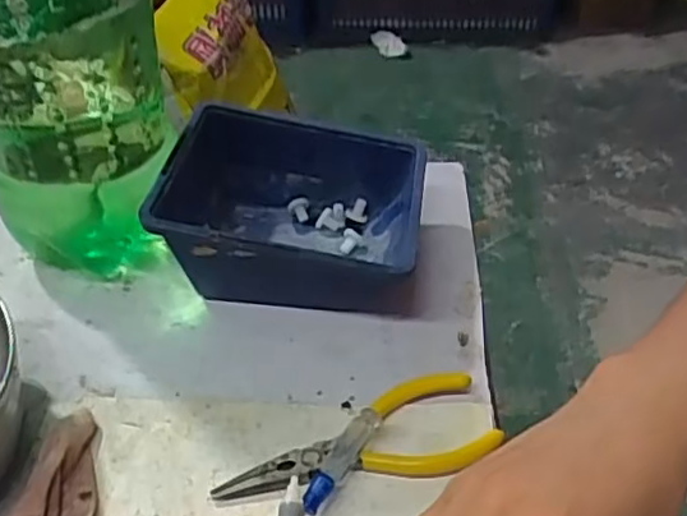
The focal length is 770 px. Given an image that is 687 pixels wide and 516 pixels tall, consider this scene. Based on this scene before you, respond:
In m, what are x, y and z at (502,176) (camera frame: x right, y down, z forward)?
(0.324, -0.165, 1.572)

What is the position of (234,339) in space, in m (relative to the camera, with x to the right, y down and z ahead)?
(-0.058, 0.043, 0.411)

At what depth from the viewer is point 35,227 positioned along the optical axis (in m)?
0.42

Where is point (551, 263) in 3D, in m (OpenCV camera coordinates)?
(0.384, 0.011, 1.423)

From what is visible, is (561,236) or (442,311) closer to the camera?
(442,311)

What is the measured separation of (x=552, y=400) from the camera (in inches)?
47.93

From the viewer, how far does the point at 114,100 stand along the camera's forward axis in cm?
38.4

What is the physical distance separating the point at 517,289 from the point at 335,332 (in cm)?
102.0

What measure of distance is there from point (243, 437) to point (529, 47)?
1.70m

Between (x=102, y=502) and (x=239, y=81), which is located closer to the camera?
(x=102, y=502)

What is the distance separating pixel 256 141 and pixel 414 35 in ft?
5.09

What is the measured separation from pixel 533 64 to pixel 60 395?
1.67m

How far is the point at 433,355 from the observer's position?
0.40m

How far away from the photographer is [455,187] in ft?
1.66

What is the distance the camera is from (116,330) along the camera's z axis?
0.41 m

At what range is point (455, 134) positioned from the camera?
65.77 inches

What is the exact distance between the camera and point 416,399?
37.3 centimetres

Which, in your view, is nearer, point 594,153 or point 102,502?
point 102,502

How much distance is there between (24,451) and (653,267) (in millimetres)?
1240

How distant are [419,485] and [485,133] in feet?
4.63

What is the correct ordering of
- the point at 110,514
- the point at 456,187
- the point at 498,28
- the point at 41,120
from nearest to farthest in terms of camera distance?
the point at 110,514 < the point at 41,120 < the point at 456,187 < the point at 498,28

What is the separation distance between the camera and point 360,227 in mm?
470

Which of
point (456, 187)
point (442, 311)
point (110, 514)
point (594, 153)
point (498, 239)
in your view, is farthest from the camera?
point (594, 153)
